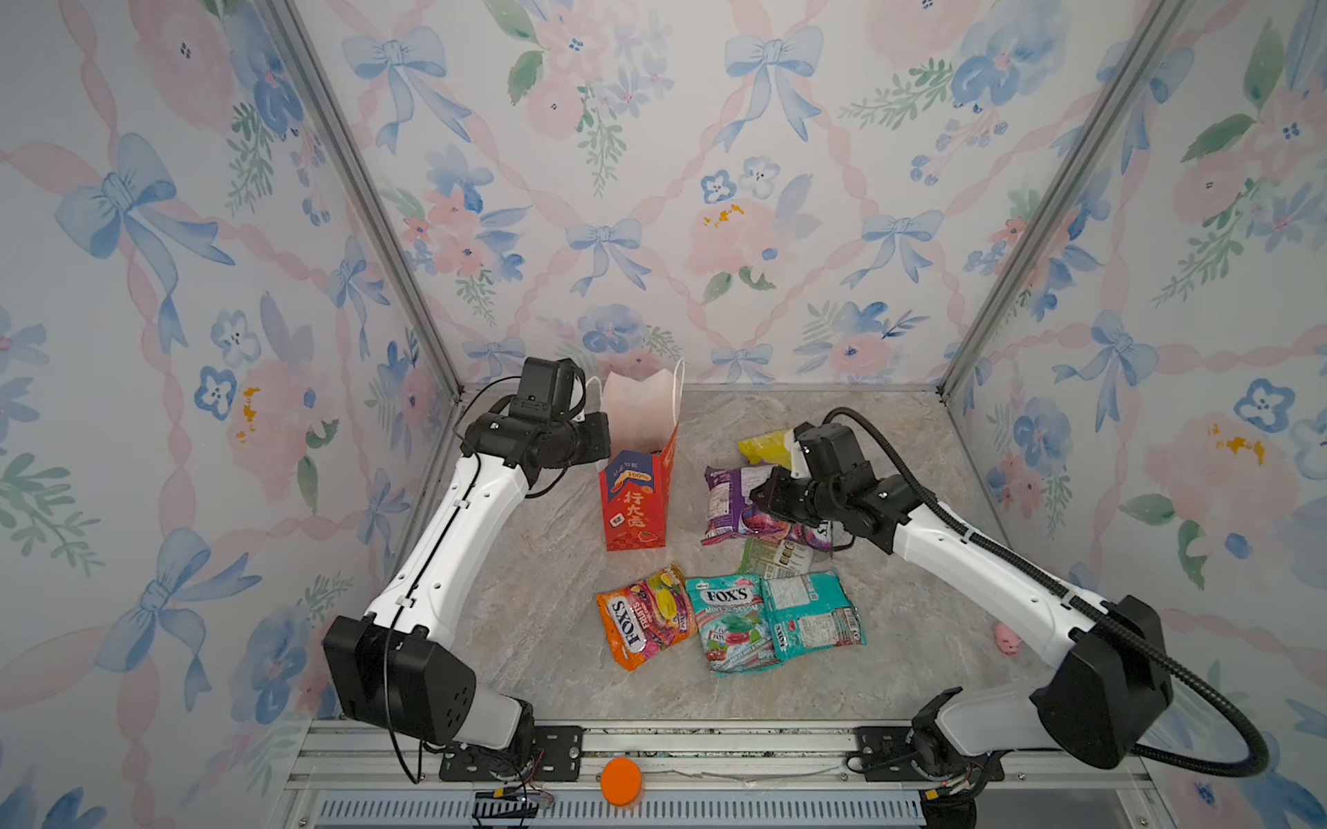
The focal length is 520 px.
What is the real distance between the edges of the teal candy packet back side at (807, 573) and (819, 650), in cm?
12.6
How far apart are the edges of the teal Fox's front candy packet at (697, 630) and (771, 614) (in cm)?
13.1
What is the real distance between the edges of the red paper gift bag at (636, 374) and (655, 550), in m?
0.33
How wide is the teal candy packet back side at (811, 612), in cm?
14.6
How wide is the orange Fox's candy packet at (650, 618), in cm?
15.2
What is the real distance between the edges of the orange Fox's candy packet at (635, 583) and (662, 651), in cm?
11.6
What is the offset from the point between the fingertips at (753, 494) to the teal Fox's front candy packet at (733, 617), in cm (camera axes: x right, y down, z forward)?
-2.9, 20.6, 2.9
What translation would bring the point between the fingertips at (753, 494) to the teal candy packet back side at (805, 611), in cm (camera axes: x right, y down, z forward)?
9.2, 19.9, 3.5
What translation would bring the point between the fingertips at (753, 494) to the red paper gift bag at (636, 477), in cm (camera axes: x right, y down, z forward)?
-18.7, -2.8, -0.8
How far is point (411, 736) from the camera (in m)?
0.44
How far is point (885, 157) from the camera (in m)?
0.88
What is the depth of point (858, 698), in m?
0.81
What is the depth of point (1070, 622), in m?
0.44
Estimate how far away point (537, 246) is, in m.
1.00
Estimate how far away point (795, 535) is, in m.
0.95
